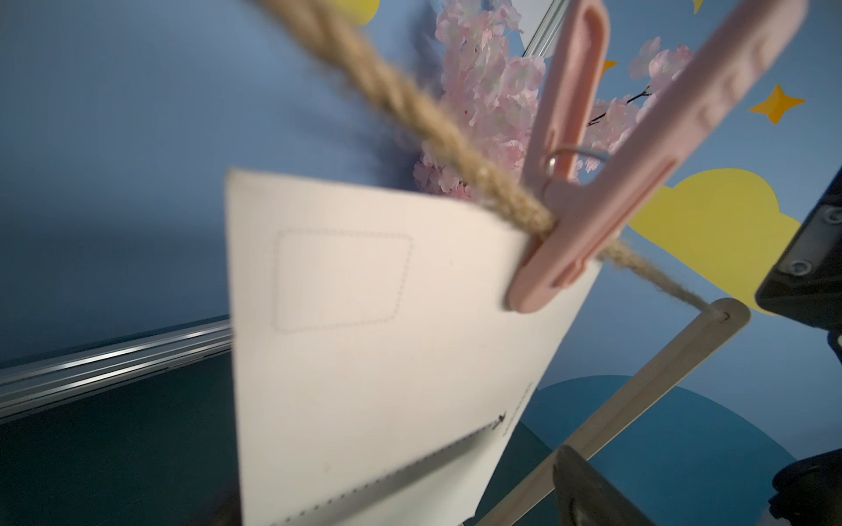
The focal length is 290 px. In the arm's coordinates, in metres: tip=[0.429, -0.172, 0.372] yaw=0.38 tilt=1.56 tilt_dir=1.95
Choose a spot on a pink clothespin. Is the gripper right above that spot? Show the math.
Pink clothespin: at (752, 28)
Spot straight below the gripper: (416, 446)
Gap right in the picture ≈ 0.001 m
Gap up in the picture ≈ -0.004 m
Picture right, in the arm's axes = (cos(yaw), sin(yaw)) = (cos(0.38), sin(0.38)) = (0.929, 0.371)
Picture up, in the arm's axes = (-sin(yaw), cos(yaw)) = (-0.371, 0.929)
Move = gap right × picture right + gap up × picture up = 0.001 × (0.929, 0.371) + (-0.004) × (-0.371, 0.929) = (0.002, -0.003) m
Target = tip + move = (0.429, -0.172) + (0.002, -0.003) = (0.431, -0.175) m
Length of the move = √(0.002² + (-0.003)²) = 0.004 m
Lined up (within 0.02 m)? 0.004 < 0.02, so yes
